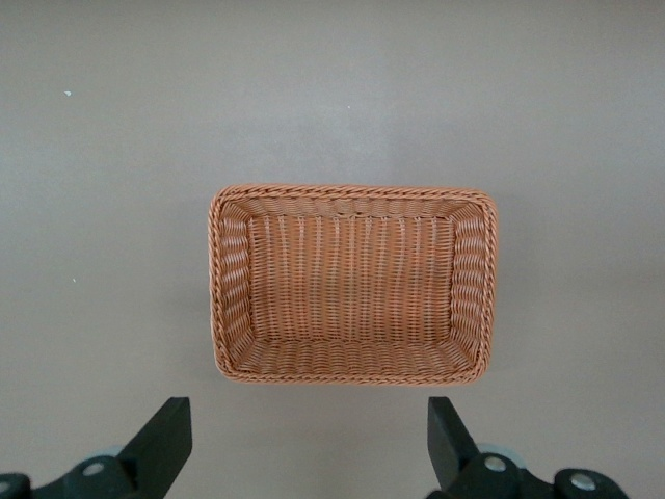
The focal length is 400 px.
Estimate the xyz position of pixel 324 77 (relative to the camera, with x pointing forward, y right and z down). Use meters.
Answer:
(0.512, -0.014, -0.225)

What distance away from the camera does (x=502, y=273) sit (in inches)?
21.57

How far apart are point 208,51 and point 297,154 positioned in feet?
0.557

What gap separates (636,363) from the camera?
56.7 cm

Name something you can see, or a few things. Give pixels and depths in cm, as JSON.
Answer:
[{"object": "brown basket", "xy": [353, 191], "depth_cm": 47.0}]

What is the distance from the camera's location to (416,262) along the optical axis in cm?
54.1

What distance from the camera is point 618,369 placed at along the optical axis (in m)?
0.568

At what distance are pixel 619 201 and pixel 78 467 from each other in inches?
25.01

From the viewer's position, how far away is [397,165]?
0.527 m

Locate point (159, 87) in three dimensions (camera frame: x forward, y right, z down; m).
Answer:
(0.511, -0.225, -0.212)

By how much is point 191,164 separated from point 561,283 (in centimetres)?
52.4

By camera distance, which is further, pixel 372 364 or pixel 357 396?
pixel 357 396

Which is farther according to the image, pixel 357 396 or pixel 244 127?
pixel 357 396

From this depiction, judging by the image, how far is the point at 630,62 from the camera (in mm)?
512

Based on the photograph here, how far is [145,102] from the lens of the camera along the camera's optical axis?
0.513 meters

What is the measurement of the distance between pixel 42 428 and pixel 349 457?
0.443m

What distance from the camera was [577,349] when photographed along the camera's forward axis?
56.3cm
